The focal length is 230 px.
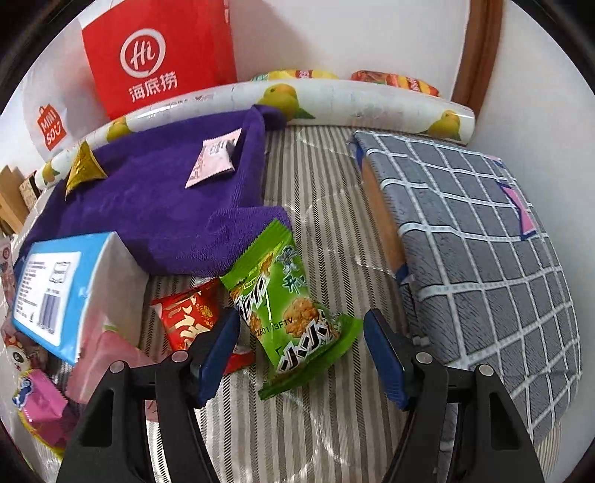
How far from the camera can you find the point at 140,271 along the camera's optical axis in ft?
0.452

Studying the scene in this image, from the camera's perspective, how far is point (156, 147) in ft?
0.806

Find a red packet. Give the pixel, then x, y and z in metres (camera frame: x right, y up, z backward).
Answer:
(188, 320), at (-0.065, -0.038, -0.116)

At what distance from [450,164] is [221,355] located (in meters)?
0.257

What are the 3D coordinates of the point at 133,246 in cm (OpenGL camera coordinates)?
(-11.6, 0.5, -12.6)

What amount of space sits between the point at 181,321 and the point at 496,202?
0.958 ft

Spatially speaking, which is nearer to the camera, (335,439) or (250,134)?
(335,439)

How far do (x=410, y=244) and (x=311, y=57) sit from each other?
39.8 centimetres

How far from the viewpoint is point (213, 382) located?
0.066 meters

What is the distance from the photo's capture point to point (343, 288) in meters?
0.155

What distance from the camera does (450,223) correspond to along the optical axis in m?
0.142

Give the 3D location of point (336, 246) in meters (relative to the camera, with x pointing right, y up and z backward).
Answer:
(0.026, 0.005, -0.174)

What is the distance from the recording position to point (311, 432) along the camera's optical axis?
0.102 metres

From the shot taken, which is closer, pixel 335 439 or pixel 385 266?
pixel 335 439

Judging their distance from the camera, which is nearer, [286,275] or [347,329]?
[286,275]

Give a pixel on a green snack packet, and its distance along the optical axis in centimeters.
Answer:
(288, 305), 10.0 centimeters

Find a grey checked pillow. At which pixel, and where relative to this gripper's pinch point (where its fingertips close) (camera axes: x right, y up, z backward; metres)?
(483, 238), offset (0.148, 0.049, -0.015)

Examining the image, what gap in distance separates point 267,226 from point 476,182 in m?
0.219

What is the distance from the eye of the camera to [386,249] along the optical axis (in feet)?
0.555

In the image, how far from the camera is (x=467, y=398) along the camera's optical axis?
1.95 inches
